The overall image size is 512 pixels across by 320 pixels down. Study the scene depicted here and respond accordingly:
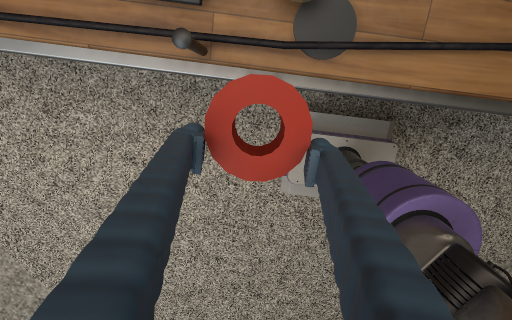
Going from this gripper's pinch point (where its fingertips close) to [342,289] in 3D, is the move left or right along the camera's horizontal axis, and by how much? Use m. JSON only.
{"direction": "right", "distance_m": 0.036}

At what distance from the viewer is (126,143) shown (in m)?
1.777

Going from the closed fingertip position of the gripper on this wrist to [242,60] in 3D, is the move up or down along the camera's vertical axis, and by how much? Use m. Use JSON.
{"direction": "up", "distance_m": 0.269}

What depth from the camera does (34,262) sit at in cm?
200.1

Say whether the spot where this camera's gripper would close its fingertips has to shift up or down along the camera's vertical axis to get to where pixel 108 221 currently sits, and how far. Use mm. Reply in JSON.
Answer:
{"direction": "down", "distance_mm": 29}

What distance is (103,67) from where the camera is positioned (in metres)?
1.662

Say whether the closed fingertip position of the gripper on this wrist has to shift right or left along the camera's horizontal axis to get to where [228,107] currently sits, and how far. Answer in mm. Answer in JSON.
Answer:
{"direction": "left", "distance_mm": 27}

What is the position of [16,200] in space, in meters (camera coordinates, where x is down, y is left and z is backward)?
(0.266, 1.574, -1.881)

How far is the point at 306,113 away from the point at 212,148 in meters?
0.101

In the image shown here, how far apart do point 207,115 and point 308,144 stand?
10.6 centimetres

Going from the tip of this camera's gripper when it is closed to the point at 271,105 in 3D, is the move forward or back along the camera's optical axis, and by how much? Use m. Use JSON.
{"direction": "back", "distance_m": 0.022}

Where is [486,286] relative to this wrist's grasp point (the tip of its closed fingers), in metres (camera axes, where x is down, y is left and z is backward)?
(0.239, -0.425, -0.224)

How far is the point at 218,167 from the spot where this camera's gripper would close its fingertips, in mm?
1528

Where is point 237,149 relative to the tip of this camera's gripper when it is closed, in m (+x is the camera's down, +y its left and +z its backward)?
(-0.004, 0.018, 0.010)

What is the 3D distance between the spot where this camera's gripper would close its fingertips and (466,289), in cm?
53.3

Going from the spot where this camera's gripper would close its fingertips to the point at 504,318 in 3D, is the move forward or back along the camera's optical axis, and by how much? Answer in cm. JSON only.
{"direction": "forward", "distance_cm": 13.6}

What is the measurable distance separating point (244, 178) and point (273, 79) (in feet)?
0.342

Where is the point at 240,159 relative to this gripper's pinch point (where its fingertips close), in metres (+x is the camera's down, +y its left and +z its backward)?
(0.006, 0.016, 0.007)

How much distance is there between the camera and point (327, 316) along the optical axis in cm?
209.7

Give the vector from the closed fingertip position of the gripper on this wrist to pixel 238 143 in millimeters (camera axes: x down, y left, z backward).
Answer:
(-11, 18, -3)
